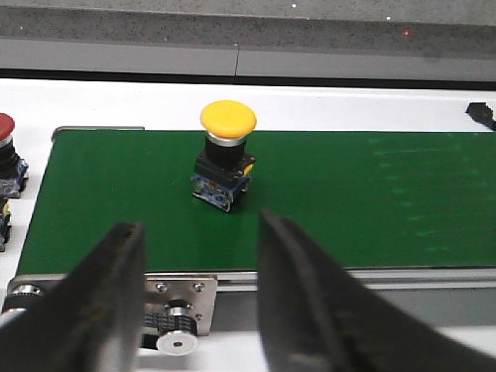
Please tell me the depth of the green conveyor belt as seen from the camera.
About 37.4 centimeters
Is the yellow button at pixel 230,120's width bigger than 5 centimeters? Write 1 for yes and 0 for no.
0
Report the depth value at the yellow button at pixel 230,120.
About 31.8 centimeters
